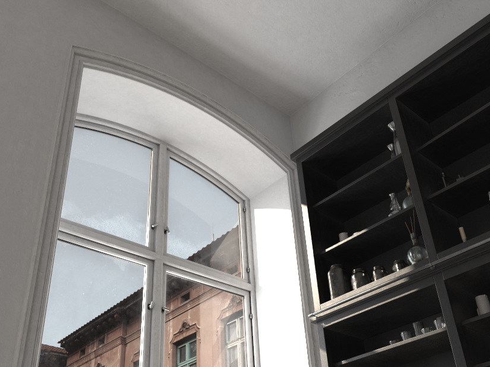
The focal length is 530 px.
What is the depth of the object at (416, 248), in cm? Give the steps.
Opposite edges: (413, 210), (427, 258)
Physical size ≈ 28.0 cm
Size in pixels = √((427 - 413)² + (258 - 210)²) = 50 px
Distance = focal length × physical size / size in pixels = 530 × 28.0 / 50 = 296.8 cm
